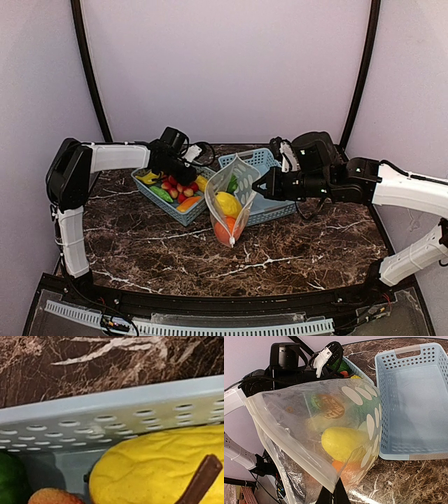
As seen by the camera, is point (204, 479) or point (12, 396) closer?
point (204, 479)

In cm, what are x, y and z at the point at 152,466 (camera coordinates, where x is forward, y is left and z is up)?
(11.8, -1.7, -2.0)

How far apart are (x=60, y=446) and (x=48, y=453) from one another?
0.023 metres

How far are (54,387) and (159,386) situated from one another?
4.67 inches

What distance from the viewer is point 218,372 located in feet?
0.537

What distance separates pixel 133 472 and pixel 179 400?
0.148 feet

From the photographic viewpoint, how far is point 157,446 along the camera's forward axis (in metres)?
0.125

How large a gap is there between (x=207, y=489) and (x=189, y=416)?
3.7 centimetres

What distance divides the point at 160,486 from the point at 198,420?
0.111ft

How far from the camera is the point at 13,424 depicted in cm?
10.5

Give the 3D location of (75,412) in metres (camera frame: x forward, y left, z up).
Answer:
(0.095, 0.013, 0.002)

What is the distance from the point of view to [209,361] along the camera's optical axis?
6.55 inches

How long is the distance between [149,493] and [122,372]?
0.091 meters

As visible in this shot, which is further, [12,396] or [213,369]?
[12,396]

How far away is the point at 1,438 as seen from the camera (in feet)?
0.424

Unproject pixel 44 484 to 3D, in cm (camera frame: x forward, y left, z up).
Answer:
(17.6, 4.5, -4.3)

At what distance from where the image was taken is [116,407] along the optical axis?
92mm

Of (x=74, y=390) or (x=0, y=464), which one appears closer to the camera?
(x=0, y=464)

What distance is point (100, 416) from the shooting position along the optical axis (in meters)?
0.101

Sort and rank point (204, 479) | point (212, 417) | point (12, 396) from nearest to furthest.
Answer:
1. point (204, 479)
2. point (212, 417)
3. point (12, 396)

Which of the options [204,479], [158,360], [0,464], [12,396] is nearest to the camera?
[204,479]

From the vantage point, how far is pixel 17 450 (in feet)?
0.544

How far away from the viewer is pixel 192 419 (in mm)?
116
